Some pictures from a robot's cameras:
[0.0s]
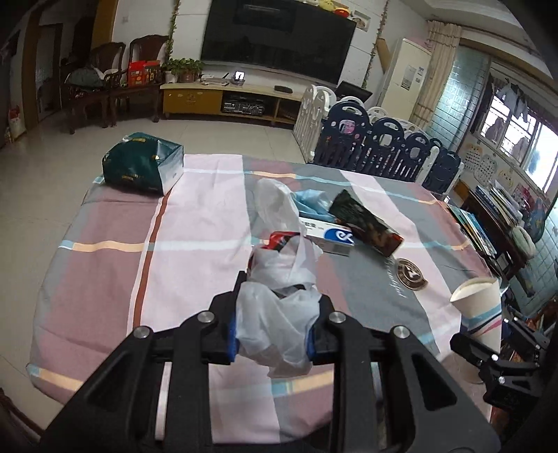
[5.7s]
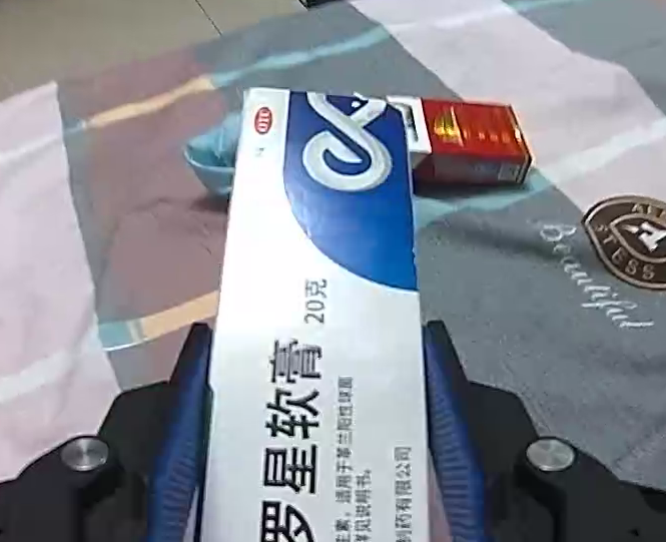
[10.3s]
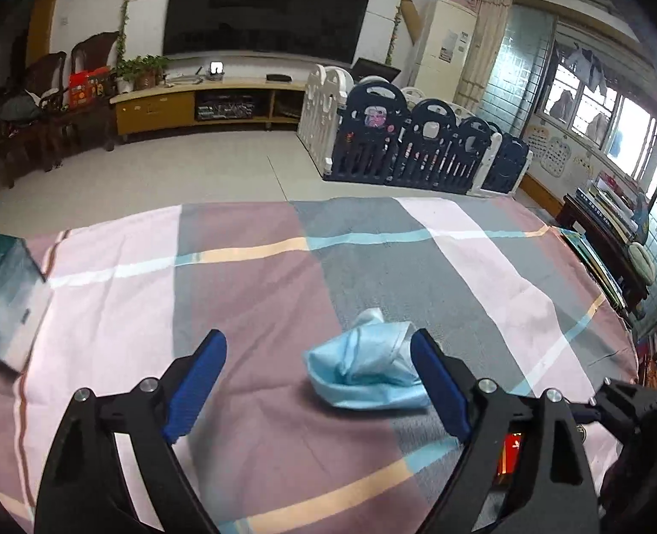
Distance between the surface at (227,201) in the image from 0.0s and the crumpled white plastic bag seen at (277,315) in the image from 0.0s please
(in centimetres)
Approx. 31.5cm
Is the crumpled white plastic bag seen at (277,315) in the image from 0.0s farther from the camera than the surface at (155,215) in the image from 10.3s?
No
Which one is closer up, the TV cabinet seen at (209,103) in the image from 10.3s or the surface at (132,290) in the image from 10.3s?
The surface at (132,290) in the image from 10.3s
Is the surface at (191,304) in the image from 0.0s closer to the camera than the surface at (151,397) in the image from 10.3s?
No
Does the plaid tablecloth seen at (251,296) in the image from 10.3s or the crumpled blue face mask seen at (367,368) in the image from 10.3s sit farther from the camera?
The plaid tablecloth
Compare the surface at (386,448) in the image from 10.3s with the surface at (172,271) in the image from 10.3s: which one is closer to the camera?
The surface at (386,448) in the image from 10.3s
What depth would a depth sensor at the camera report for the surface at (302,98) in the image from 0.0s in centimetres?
Approx. 188.2cm
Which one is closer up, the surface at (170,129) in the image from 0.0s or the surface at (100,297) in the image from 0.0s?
The surface at (100,297) in the image from 0.0s
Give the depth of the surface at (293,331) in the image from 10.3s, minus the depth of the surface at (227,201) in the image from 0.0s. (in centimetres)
-20.5cm
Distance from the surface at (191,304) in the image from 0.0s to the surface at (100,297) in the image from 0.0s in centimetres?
Approx. 12.4cm
